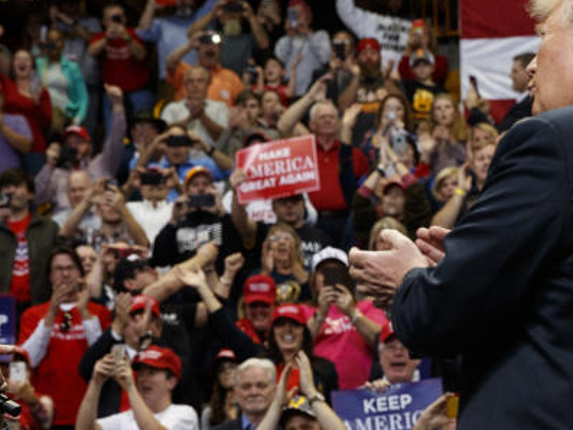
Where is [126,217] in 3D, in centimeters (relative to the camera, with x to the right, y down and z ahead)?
(-102, 1, 1104)

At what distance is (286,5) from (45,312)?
7252mm

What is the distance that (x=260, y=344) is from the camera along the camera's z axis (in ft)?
32.0

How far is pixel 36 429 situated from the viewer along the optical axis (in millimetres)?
9199

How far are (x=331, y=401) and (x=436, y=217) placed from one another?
1917mm

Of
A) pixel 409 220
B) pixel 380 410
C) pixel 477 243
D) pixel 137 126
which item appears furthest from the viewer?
pixel 137 126

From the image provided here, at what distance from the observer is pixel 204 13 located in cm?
1482

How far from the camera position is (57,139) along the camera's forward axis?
43.7 feet

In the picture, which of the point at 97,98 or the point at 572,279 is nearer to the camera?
the point at 572,279

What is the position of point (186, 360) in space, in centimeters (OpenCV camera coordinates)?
(-56, 82, 975)

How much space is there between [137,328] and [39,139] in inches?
179

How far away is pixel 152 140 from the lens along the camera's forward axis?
1272 centimetres

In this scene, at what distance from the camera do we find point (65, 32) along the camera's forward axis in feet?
50.7

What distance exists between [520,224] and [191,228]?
8272 mm

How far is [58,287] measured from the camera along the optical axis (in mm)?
10081

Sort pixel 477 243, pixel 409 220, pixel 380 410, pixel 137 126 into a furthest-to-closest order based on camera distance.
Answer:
1. pixel 137 126
2. pixel 409 220
3. pixel 380 410
4. pixel 477 243

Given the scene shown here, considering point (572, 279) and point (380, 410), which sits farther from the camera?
point (380, 410)

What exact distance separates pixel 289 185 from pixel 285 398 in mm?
2217

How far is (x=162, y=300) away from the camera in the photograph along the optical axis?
1005cm

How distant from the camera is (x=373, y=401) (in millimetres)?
8482

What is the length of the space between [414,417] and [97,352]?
6.67 ft

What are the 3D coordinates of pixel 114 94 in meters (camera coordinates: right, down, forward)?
(-1.28, -0.90, 13.08)

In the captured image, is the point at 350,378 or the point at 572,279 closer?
the point at 572,279
